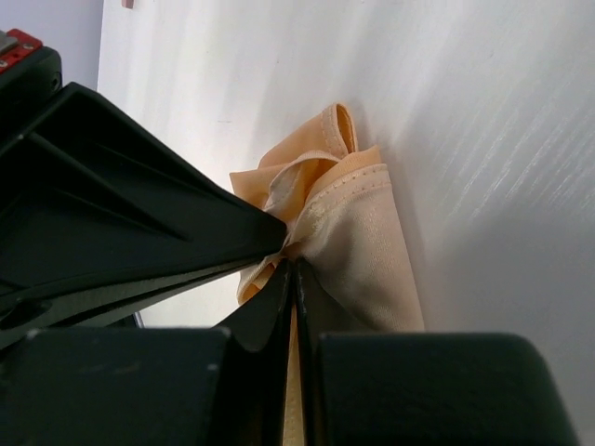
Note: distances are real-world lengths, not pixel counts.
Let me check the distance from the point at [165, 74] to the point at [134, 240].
233 mm
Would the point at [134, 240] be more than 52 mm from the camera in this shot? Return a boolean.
true
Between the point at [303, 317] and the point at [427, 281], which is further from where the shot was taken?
the point at [427, 281]
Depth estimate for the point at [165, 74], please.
292 mm
